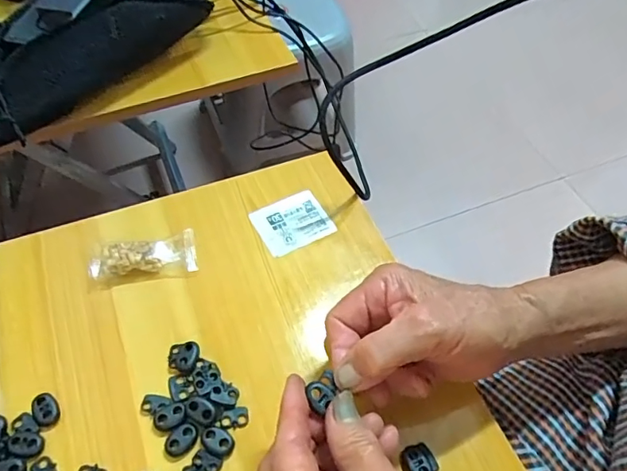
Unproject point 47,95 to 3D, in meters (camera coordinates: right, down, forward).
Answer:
(-0.253, -0.133, 0.458)

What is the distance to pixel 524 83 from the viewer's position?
1803mm

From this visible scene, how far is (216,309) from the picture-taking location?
0.365 metres

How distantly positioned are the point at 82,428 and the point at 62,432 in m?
0.012

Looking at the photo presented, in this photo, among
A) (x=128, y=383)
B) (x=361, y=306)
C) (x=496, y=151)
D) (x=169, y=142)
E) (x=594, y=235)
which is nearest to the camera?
(x=361, y=306)

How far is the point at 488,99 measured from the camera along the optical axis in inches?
70.58

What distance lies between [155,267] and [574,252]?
0.329 m

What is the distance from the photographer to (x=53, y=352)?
1.110ft

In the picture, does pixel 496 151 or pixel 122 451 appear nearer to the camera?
pixel 122 451

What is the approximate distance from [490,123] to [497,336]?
1.730 m

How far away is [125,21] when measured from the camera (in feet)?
1.534

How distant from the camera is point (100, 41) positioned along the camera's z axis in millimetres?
470

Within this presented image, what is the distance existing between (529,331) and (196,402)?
20.6 centimetres

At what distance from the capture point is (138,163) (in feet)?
3.585

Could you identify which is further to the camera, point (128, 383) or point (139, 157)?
point (139, 157)

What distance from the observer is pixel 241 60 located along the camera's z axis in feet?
1.691

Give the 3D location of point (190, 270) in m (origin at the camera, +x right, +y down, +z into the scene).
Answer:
(-0.095, 0.027, 0.378)

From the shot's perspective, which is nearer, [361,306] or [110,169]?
[361,306]

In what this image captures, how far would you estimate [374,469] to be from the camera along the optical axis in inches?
9.25

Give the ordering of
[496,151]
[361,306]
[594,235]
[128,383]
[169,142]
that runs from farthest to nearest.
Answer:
[496,151], [169,142], [594,235], [128,383], [361,306]

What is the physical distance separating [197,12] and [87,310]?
31.7cm

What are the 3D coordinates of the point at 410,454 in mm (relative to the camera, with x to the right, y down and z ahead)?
(59, 134, 309)

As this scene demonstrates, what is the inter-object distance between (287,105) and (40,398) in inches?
38.27
